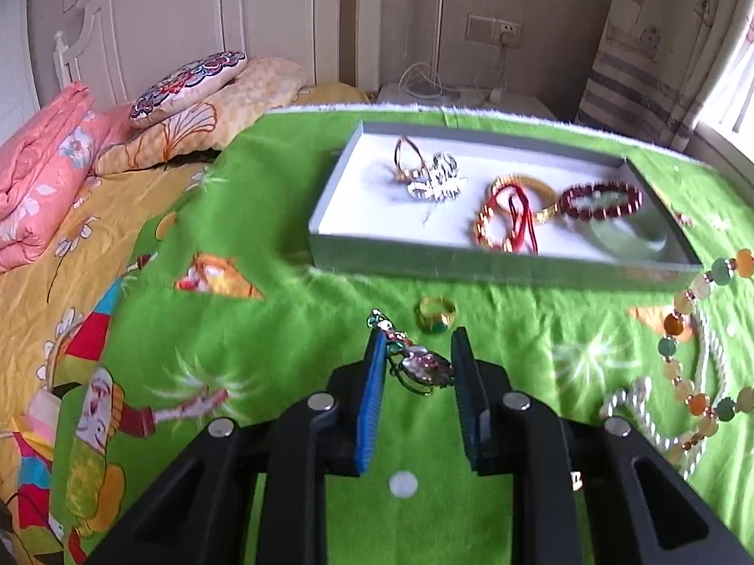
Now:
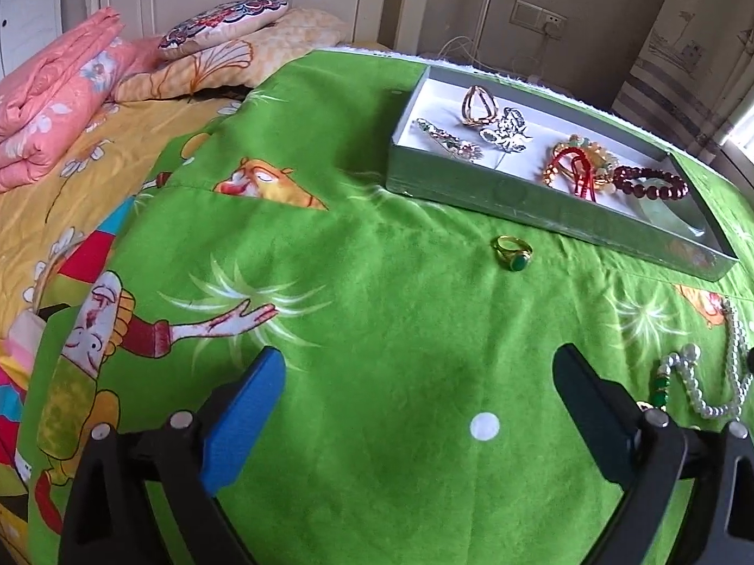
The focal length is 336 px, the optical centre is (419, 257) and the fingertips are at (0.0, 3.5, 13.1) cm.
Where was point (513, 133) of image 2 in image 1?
[445, 179]
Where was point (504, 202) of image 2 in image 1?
[427, 266]
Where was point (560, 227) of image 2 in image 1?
[489, 278]
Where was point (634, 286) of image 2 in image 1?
[576, 324]
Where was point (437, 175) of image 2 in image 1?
[357, 252]
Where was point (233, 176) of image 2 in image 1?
[188, 272]
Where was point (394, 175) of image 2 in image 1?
[319, 257]
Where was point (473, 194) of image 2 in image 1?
[395, 263]
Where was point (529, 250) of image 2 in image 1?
[452, 311]
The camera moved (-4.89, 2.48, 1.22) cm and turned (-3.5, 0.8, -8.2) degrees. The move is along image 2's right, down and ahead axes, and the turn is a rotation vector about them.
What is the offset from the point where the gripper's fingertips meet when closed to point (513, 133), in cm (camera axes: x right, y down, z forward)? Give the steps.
Same point in image 1: (445, 179)
Lens distortion: too large to triangulate
Estimated depth ≈ 25.7 cm
Right of the camera ≈ 7.8 cm
Down from the camera ≈ -10.3 cm
From the fingertips = (right, down, depth) − fingertips = (7.8, -10.3, 25.7) − (0.0, 3.5, 13.1) = (7.8, -13.8, 12.6) cm
Between the fingers? no
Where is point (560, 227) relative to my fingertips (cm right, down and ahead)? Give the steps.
Same point in image 1: (489, 278)
Lens distortion: too large to triangulate
Estimated depth ≈ 19.4 cm
Right of the camera ≈ 8.7 cm
Down from the camera ≈ -1.9 cm
From the fingertips = (right, down, depth) − fingertips = (8.7, -1.9, 19.4) − (0.0, 3.5, 13.1) = (8.7, -5.4, 6.3) cm
Between the fingers? no
